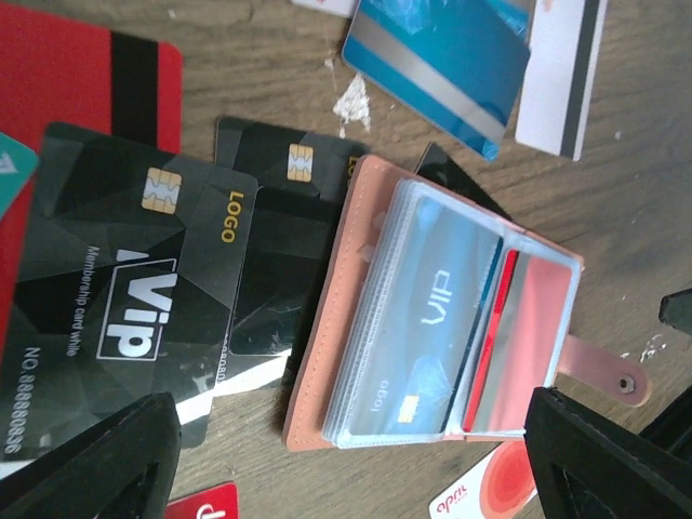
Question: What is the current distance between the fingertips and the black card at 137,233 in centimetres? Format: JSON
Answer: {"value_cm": 7.4}

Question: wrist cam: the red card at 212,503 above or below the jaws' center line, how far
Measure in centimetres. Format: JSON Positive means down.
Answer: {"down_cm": 5.8}

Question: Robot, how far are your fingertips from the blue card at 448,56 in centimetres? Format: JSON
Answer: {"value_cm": 13.6}

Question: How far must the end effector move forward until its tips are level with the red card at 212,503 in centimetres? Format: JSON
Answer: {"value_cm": 2.0}

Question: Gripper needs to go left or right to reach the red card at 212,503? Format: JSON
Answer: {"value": "left"}

